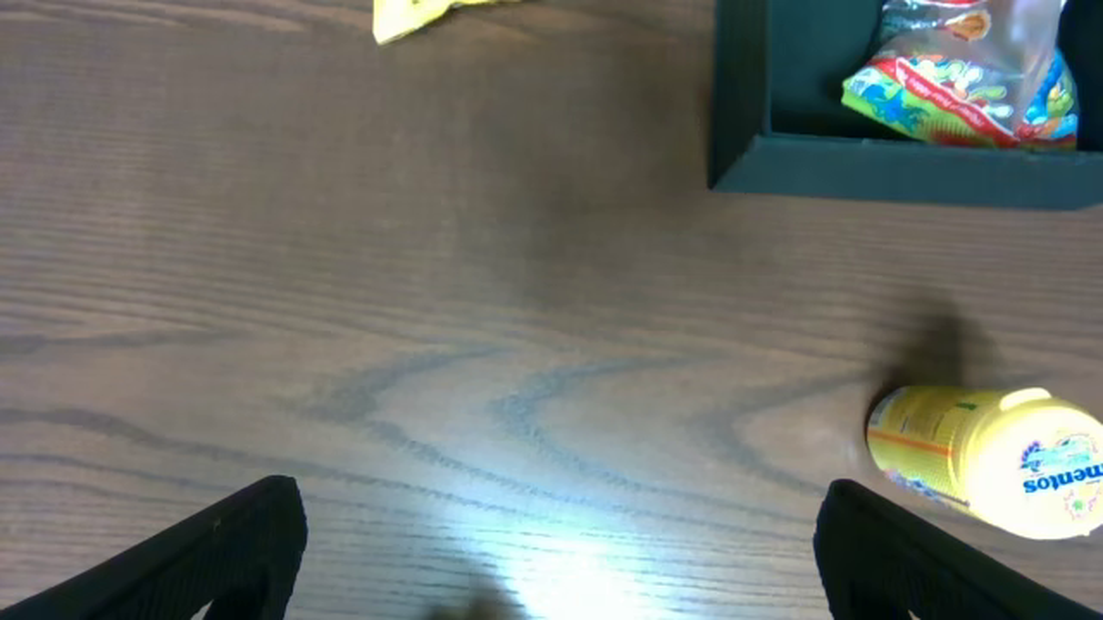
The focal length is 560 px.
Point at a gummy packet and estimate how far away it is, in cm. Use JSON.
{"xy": [967, 85], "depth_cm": 26.7}
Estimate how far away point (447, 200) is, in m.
0.317
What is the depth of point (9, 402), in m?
0.312
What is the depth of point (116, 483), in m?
0.307
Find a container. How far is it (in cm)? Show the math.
Pixel: (993, 450)
Opposite edges: (984, 520), (986, 391)
Apparent size = sqrt((986 - 984)**2 + (520 - 391)**2) = 129 px
Physical size ~ 5.1 cm
Depth = focal length * physical size / apparent size = 560 * 5.1 / 129 = 22.1 cm
